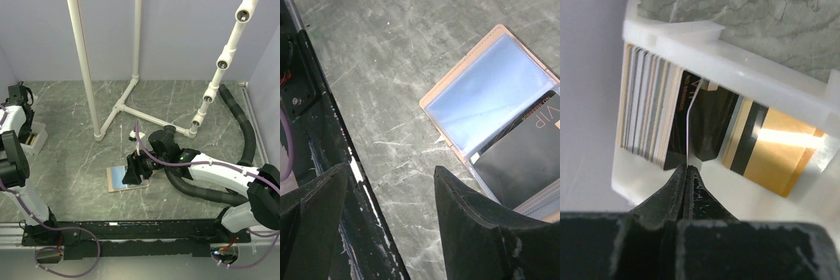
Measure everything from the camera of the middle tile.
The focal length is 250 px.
| the black base rail at <322, 116> camera depth | 35 cm |
| the card holder at <473, 81> offset from fingertips along pointing direction | 10 cm |
| the card holder at <473, 81> lateral offset from the jaws | right 7 cm |
